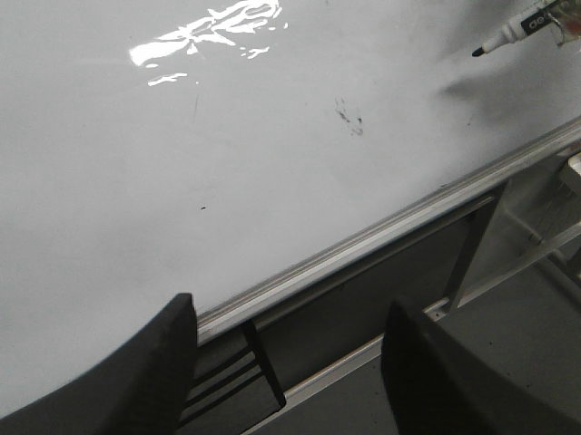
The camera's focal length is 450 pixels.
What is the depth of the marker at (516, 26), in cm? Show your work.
True size ≈ 1.3 cm
Opposite edges: (511, 19), (523, 38)
Size in the image = sqrt((523 - 511)^2 + (38 - 19)^2) = 22 px
Distance from the camera = focal length * true size / size in the image = 450 * 1.3 / 22 = 26.6 cm
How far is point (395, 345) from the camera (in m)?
0.104
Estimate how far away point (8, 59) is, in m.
0.224
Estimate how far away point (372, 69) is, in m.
0.295
